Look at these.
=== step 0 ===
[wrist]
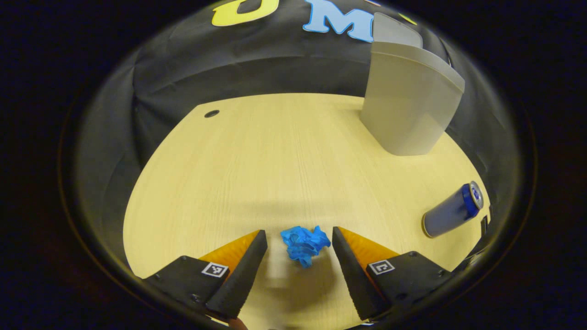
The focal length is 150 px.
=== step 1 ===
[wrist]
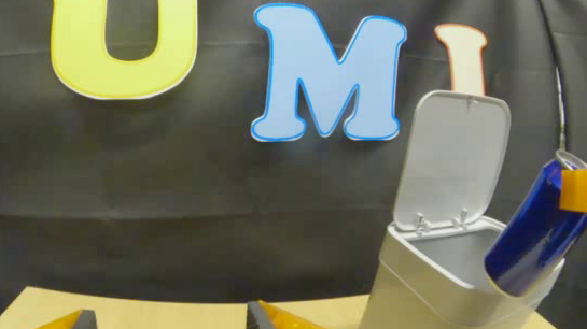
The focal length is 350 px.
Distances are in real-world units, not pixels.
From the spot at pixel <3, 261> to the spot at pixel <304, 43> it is 0.744 m.
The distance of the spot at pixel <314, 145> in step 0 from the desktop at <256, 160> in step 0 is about 0.115 m.
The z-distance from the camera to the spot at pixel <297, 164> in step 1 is 0.627 m.
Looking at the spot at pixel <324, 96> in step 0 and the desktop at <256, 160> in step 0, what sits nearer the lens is the desktop at <256, 160> in step 0.
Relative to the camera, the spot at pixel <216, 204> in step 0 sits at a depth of 0.190 m.
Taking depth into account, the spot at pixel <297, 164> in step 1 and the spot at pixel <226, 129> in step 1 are 0.148 m apart.
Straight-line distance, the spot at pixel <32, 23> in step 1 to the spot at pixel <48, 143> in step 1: 0.253 m.
